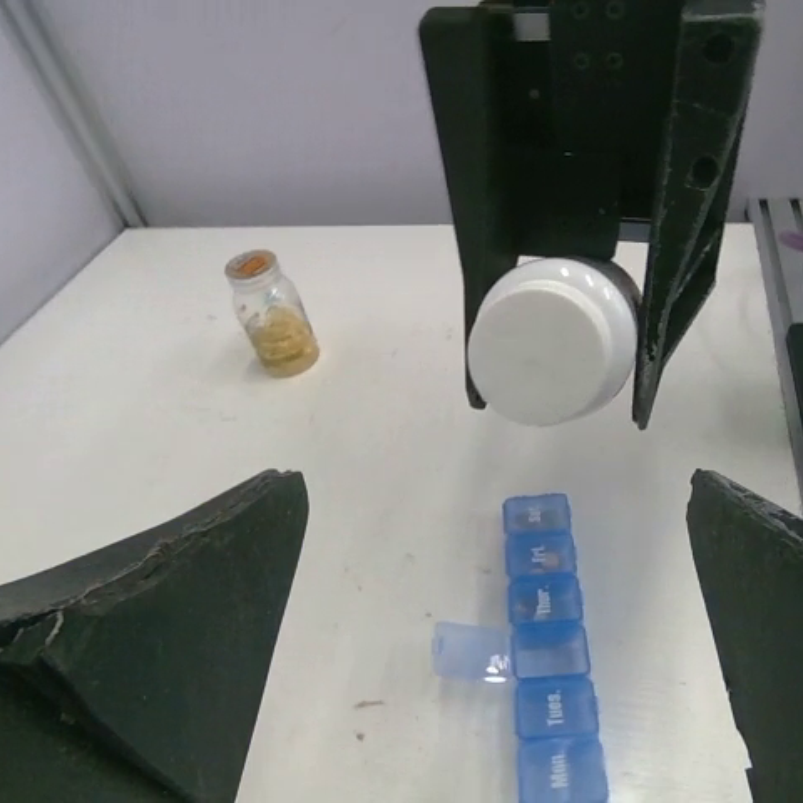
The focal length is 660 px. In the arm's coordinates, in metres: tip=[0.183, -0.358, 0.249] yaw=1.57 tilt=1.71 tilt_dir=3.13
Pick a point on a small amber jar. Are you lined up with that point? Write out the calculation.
Small amber jar: pixel (266, 301)
Spot straight below the gripper: (548, 786)
Gap right in the image ≈ -0.197 m
Gap up in the image ≈ 0.323 m
Image right, in the arm's axes = (cos(yaw), sin(yaw)) = (cos(1.57), sin(1.57)) = (0.001, 1.000)
Image up, in the arm's axes = (-sin(yaw), cos(yaw)) = (-1.000, 0.001)
Move = gap right × image right + gap up × image up = -0.197 × (0.001, 1.000) + 0.323 × (-1.000, 0.001) = (-0.323, -0.197) m
Goal = tip + move = (0.183, -0.358) + (-0.323, -0.197) = (-0.140, -0.555) m
Length of the move = √((-0.323)² + (-0.197)²) = 0.378 m
Lined up (within 0.02 m)? 0.378 ≥ 0.02, so no
